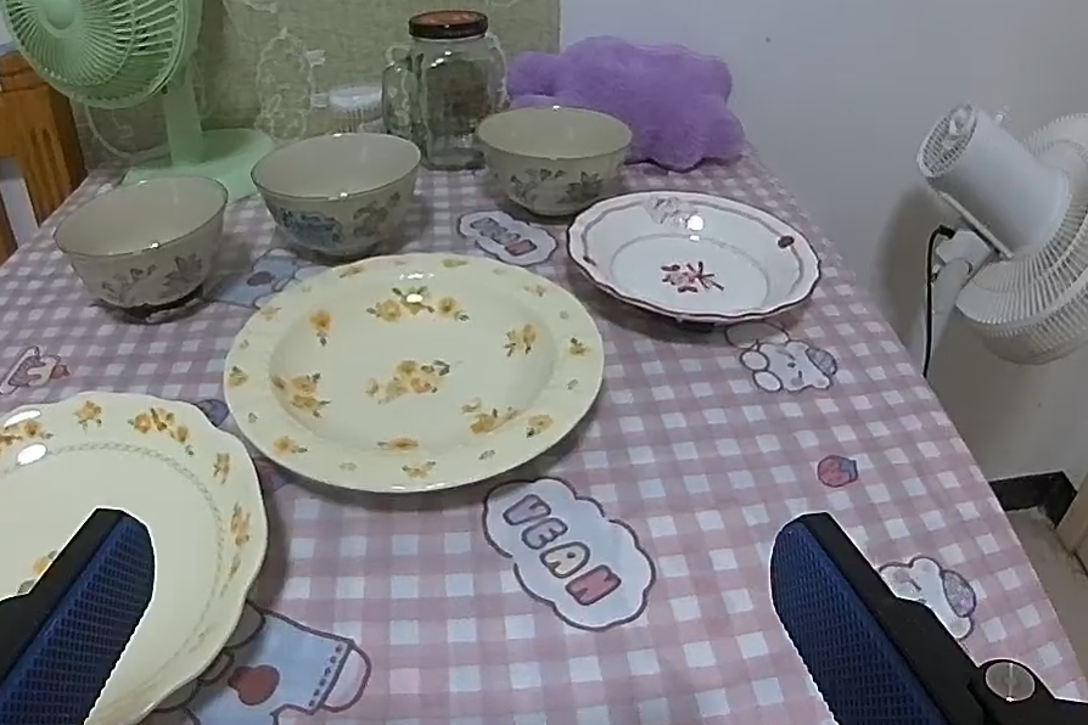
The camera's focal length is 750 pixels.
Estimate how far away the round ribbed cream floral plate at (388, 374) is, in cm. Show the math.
Actual size ≈ 20.0 cm
Edge pixels: (224, 373), (601, 373)
Apparent size = 601 - 224 = 377 px
Depth = focal length × actual size / apparent size = 750 × 20.0 / 377 = 39.8 cm
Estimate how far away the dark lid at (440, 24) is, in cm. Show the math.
Actual size ≈ 6.9 cm
Edge pixels: (409, 24), (487, 24)
Apparent size = 487 - 409 = 78 px
Depth = focal length × actual size / apparent size = 750 × 6.9 / 78 = 66.3 cm
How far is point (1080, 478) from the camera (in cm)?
104.5
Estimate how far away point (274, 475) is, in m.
0.371
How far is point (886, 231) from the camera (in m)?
0.823
